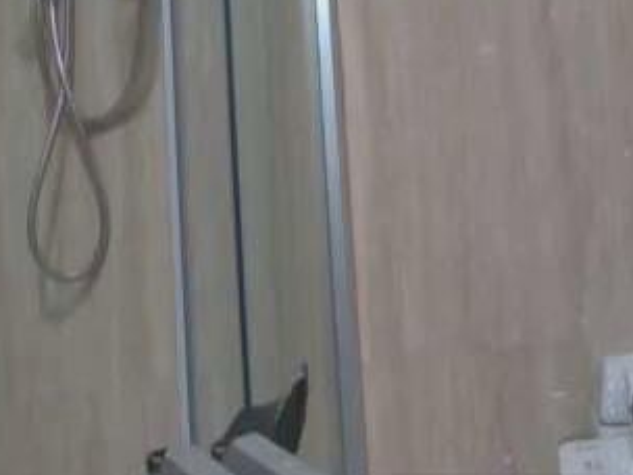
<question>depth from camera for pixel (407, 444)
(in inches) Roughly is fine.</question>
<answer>39 inches</answer>
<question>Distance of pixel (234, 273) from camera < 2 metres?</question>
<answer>yes</answer>
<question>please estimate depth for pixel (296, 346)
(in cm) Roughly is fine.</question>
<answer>97 centimetres</answer>
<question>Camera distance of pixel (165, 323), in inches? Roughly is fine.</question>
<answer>45 inches</answer>
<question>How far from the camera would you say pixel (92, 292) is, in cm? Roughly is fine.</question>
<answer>118 centimetres</answer>
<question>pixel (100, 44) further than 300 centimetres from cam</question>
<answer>no</answer>
